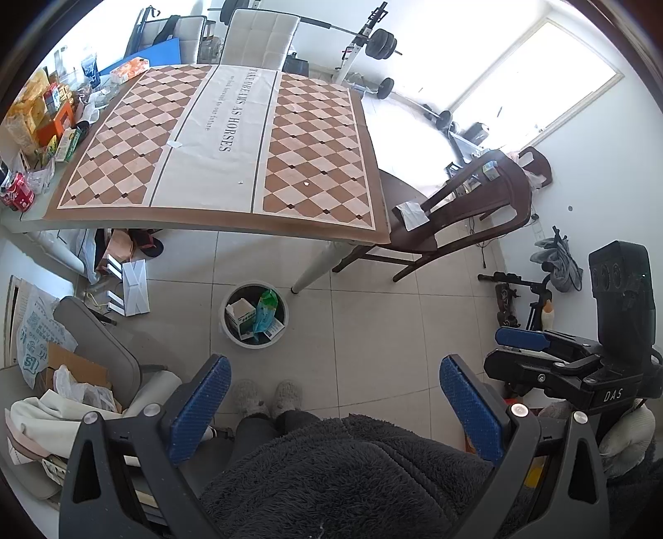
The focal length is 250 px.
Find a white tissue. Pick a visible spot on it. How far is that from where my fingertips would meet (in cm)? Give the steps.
Where the fingertips would meet: at (332, 350), depth ≈ 13.1 cm
White tissue: at (410, 214), depth ≈ 112.4 cm
Ahead = object depth − fingertip depth = 112.4 − 13.1 = 99.3 cm
Right of the fingertips ≈ 36.5 cm
Down from the fingertips ≈ -36.1 cm
Straight-line distance = √(ahead² + right² + down²) = √(99.3² + 36.5² + (-36.1)²) = 111.8 cm
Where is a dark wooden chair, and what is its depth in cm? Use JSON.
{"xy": [468, 207], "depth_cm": 98.6}
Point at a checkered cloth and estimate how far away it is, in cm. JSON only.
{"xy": [232, 145], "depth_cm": 49.1}
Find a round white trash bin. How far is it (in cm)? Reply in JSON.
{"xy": [229, 328], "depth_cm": 83.0}
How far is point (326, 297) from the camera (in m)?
1.26
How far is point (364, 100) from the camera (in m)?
2.14
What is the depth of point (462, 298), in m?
1.64
